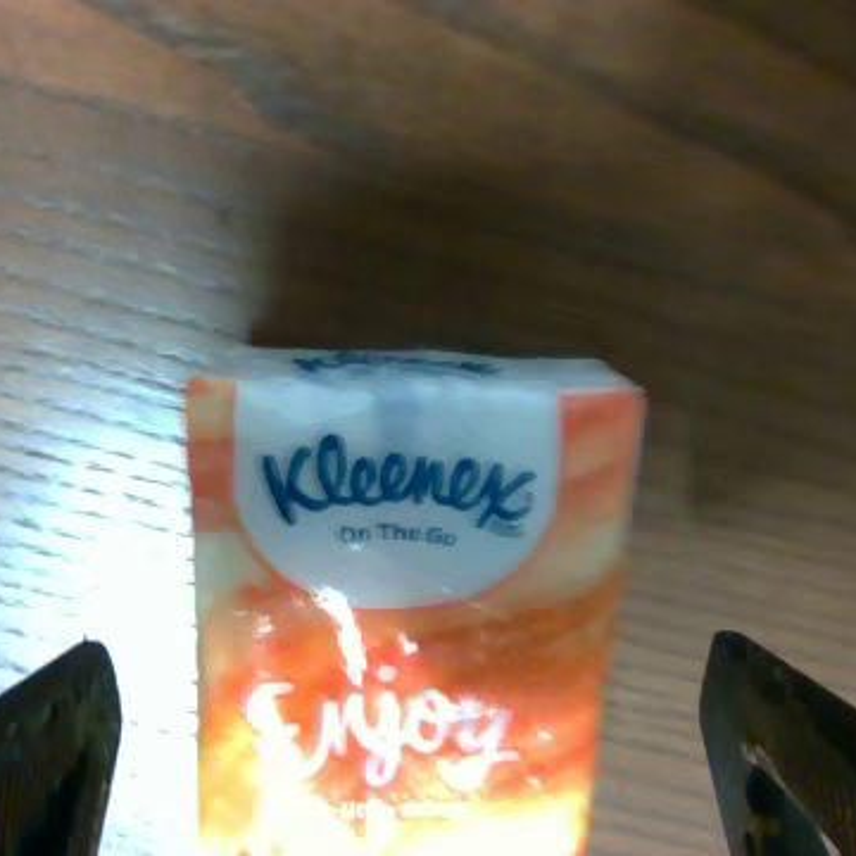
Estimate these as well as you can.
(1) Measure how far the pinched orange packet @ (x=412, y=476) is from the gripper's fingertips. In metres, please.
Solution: around 0.031 m
